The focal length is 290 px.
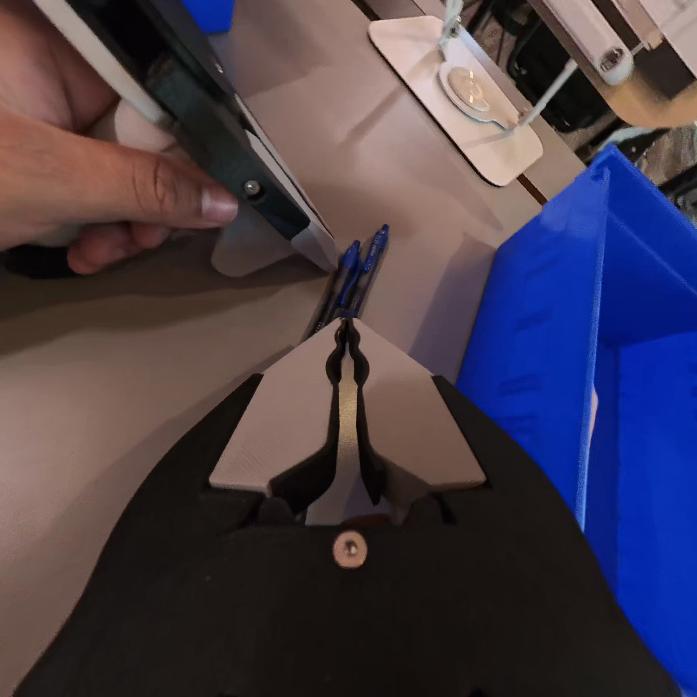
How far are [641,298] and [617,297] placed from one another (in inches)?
0.68

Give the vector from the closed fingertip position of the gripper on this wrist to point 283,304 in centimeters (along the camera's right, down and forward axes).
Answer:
(-4.1, -1.3, 3.4)

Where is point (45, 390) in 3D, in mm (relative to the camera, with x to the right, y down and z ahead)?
(-135, 19, 131)

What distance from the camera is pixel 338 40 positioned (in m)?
0.289

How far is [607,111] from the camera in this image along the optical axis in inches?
53.84

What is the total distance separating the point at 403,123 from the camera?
0.292m

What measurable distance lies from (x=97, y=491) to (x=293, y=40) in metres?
0.371

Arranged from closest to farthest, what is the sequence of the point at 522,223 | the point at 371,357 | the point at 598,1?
the point at 371,357
the point at 598,1
the point at 522,223

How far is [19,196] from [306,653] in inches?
4.98

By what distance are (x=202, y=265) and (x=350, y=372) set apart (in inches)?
4.36

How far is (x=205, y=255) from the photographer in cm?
17.6

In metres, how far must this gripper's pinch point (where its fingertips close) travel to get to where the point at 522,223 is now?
0.285

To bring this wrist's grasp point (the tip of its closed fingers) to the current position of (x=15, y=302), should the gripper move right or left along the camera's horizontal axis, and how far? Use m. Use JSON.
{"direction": "left", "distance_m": 0.153}

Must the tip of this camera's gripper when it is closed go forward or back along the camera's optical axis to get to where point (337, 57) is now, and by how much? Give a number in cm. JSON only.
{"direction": "forward", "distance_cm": 12.8}

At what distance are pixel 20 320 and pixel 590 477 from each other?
0.390m

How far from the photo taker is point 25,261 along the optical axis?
0.128 m

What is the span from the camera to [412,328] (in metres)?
0.221

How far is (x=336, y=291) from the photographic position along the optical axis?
0.653ft

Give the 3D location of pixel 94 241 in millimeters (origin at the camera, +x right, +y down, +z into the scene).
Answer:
(-107, -45, 123)

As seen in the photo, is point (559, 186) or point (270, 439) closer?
point (270, 439)

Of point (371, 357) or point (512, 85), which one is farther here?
point (512, 85)

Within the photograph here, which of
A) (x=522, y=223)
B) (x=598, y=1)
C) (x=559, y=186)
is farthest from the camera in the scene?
(x=559, y=186)

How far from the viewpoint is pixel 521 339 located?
17.6 centimetres

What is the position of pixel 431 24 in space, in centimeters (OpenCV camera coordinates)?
(10.4, -40.4, 36.5)

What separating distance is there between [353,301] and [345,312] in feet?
0.041

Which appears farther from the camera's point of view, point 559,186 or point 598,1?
point 559,186

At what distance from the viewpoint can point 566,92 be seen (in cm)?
135.0
